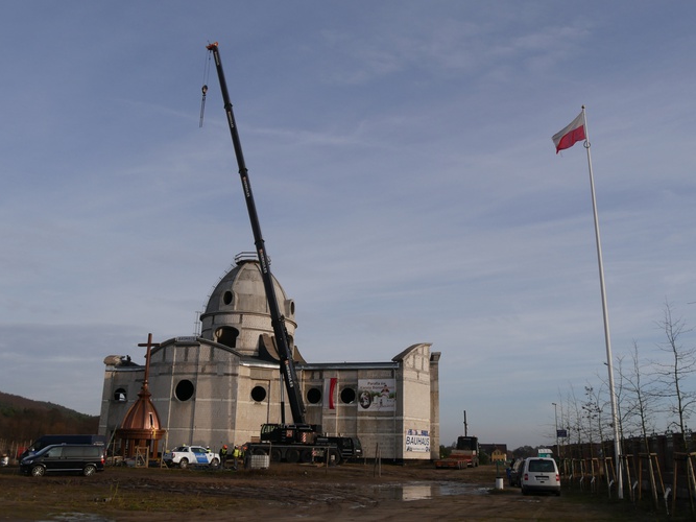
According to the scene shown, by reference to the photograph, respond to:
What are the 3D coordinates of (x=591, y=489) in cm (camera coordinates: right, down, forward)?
(1136, 1066, 3035)

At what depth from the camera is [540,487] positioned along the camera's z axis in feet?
90.4

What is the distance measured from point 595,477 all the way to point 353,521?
62.9 feet

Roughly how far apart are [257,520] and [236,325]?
4837cm

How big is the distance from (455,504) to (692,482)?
8697 mm

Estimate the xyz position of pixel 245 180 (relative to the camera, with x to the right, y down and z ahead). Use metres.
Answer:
(-7.72, -6.09, 49.34)

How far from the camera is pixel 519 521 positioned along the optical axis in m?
17.0

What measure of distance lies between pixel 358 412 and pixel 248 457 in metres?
16.1

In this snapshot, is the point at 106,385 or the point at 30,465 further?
the point at 106,385

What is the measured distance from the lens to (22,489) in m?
23.5

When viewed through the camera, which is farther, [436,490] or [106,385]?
[106,385]

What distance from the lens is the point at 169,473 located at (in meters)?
37.3

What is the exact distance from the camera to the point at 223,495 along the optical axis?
79.1 feet

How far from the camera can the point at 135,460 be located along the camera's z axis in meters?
43.3

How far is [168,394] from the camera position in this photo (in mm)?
57067

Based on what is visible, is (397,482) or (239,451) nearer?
(397,482)

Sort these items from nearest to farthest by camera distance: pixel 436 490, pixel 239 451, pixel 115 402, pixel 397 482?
1. pixel 436 490
2. pixel 397 482
3. pixel 239 451
4. pixel 115 402

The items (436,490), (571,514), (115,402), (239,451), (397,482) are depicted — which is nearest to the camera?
(571,514)

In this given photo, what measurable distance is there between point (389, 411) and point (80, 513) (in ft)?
138

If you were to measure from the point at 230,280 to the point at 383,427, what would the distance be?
2206 centimetres

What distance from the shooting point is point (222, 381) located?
186 feet

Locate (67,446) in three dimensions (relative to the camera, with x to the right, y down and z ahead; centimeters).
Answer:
(-1415, 935, 3302)

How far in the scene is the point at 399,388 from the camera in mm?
57201
